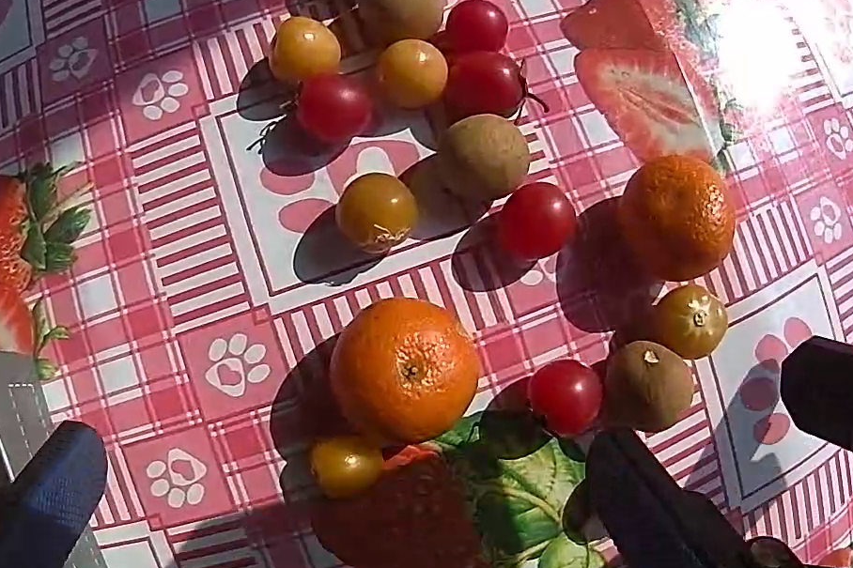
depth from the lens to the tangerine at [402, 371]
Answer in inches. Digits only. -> 5.5
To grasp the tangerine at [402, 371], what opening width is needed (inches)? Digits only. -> 1.5
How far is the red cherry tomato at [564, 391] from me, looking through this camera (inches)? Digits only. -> 5.9
